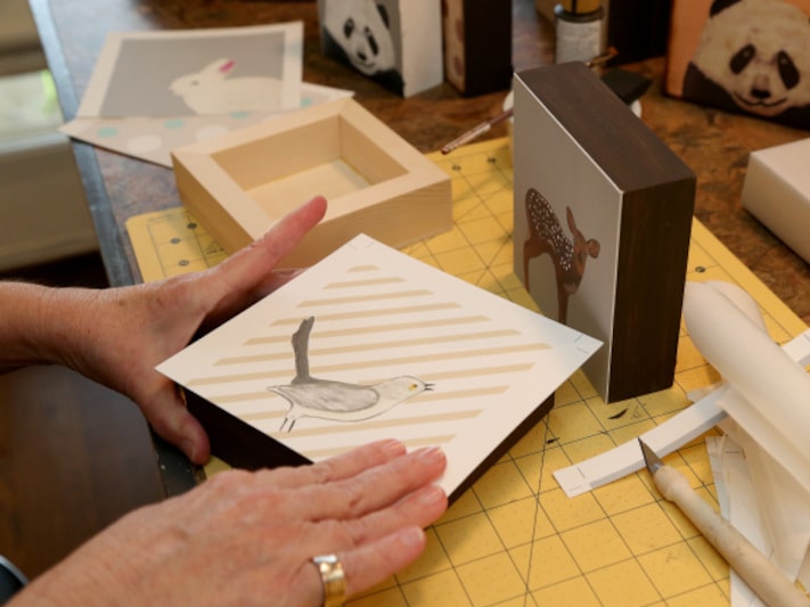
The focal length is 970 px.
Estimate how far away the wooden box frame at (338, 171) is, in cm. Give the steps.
Opposite edges: (196, 220), (427, 158)
Real size ≈ 26.2 cm
Apparent size = √((427 - 196)² + (220 - 158)²) = 239 px
Depth = focal length × real size / apparent size = 970 × 26.2 / 239 = 106.3 cm
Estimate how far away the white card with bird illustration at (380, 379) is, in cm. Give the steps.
Opposite edges: (158, 368), (599, 343)
Real size ≈ 36.3 cm
Apparent size = √((599 - 158)² + (368 - 343)²) = 442 px
Depth = focal length × real size / apparent size = 970 × 36.3 / 442 = 79.7 cm
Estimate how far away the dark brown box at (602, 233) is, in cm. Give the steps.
Opposite edges: (602, 82), (602, 398)
Real size ≈ 25.9 cm
Apparent size = 398 - 82 = 316 px
Depth = focal length × real size / apparent size = 970 × 25.9 / 316 = 79.5 cm
